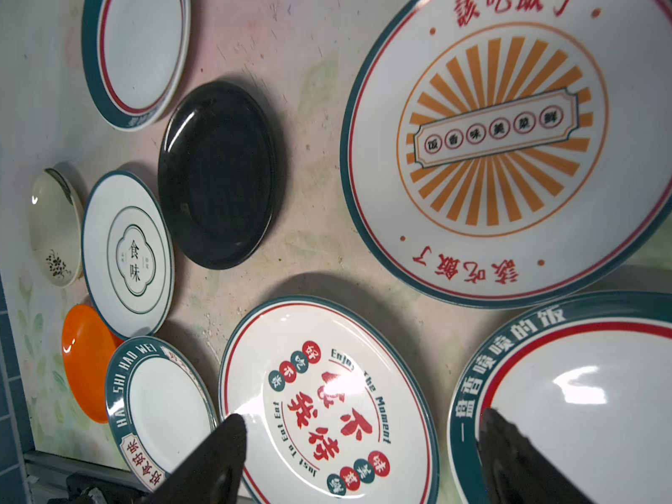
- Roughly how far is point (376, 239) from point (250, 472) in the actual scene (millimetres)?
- about 243 millimetres
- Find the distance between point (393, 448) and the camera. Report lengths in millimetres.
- about 208 millimetres
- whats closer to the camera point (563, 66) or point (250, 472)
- point (563, 66)
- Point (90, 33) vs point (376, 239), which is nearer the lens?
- point (376, 239)
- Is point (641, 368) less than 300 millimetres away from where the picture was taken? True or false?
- true
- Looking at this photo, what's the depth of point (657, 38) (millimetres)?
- about 132 millimetres
